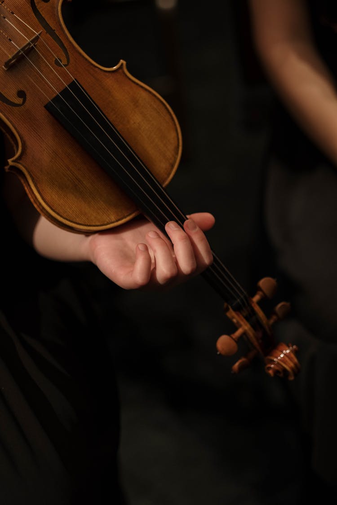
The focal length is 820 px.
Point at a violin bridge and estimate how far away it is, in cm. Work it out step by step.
Position in the image: (21, 51)
Opposite edges: (4, 68), (41, 32)
Size in the image = √((41 − 4)² + (68 − 32)²) = 52 px
True size ≈ 4.3 cm
Distance from the camera = focal length × true size ÷ size in the image = 820 × 4.3 ÷ 52 = 67.8 cm
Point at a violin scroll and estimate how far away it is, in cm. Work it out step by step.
Position in the image: (259, 335)
Opposite edges: (258, 283), (272, 376)
Size in the image = √((272 − 258)² + (376 − 283)²) = 94 px
True size ≈ 8.5 cm
Distance from the camera = focal length × true size ÷ size in the image = 820 × 8.5 ÷ 94 = 74.1 cm
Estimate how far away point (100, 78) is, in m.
0.718
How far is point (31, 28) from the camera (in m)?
0.698
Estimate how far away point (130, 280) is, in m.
0.685
